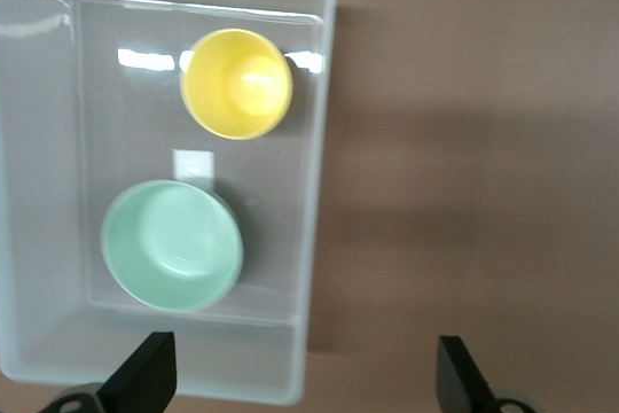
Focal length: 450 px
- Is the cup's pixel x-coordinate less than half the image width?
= yes
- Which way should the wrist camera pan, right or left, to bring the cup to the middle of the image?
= left
